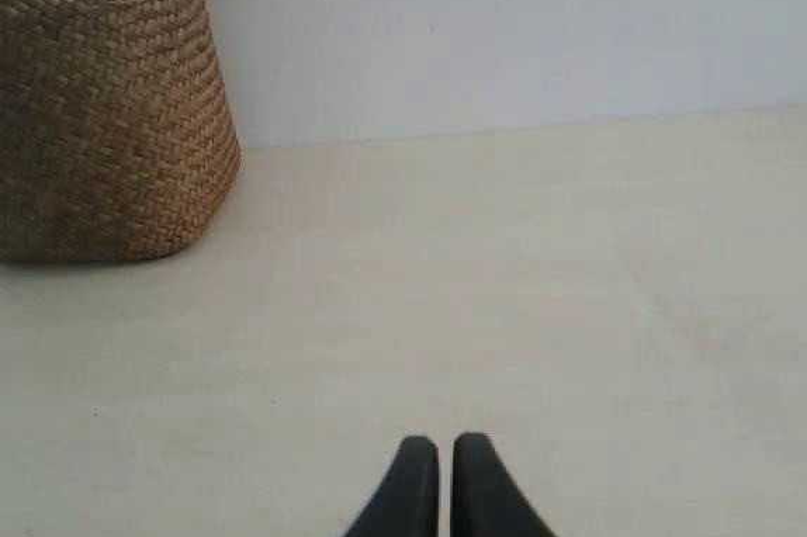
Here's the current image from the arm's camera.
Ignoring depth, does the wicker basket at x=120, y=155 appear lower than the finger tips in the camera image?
No.

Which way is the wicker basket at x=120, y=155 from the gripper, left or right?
My answer: left.

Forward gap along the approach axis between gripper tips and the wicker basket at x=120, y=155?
Something like 37.7 cm.

